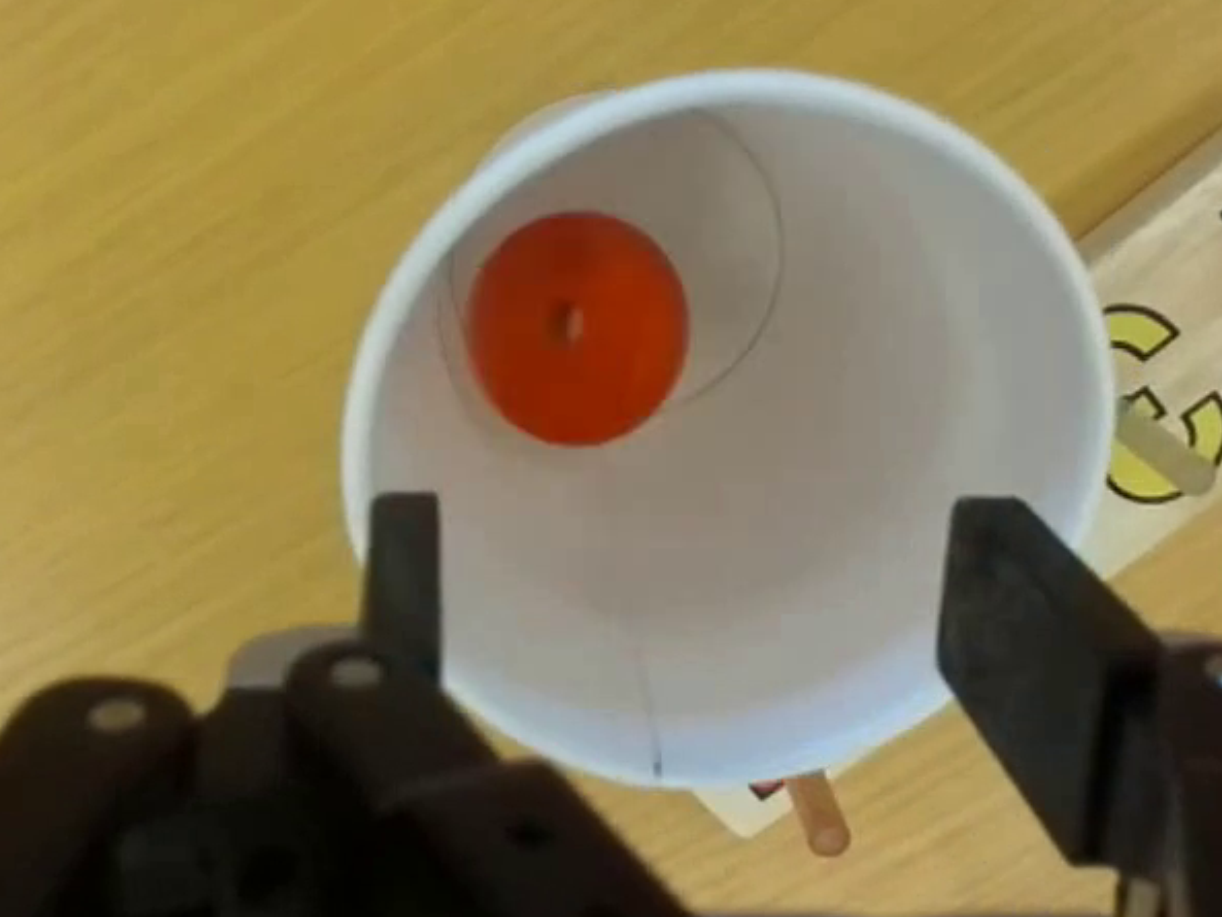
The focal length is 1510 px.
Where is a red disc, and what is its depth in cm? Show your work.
Location: (613, 371)
Endpoints: (578, 213), (578, 446)
Size in pixels = 446 − 213 = 233 px
True size ≈ 3.9 cm
Distance = focal length × true size ÷ size in pixels = 1510 × 3.9 ÷ 233 = 25.3 cm
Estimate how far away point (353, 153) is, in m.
0.275
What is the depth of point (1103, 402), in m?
0.176
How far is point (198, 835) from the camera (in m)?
0.113
